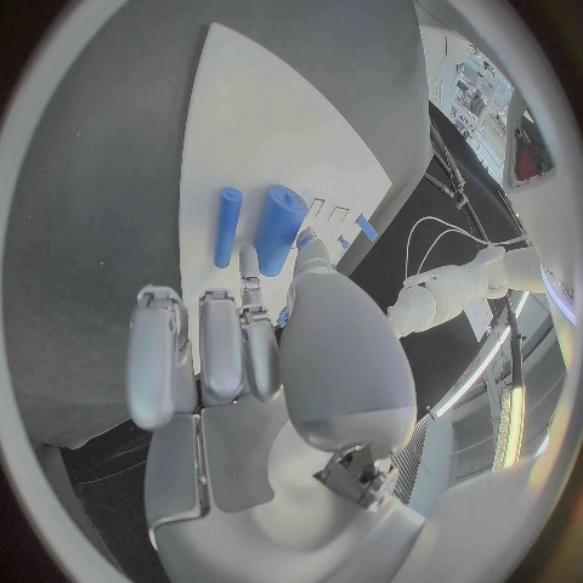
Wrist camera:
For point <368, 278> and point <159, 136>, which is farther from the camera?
Ranking point <368, 278> and point <159, 136> by depth, the farther comes out as point <368, 278>.
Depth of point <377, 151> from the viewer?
Looking through the camera, point <377, 151> is about 166 millimeters away.
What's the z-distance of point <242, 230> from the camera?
The camera's distance to point <242, 230> comes out to 129 millimeters.
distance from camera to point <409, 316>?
The distance between the lens and point <409, 316> is 315 millimeters.
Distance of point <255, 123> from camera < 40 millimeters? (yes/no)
No.
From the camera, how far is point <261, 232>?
In camera coordinates, point <261, 232> has a depth of 126 millimeters.
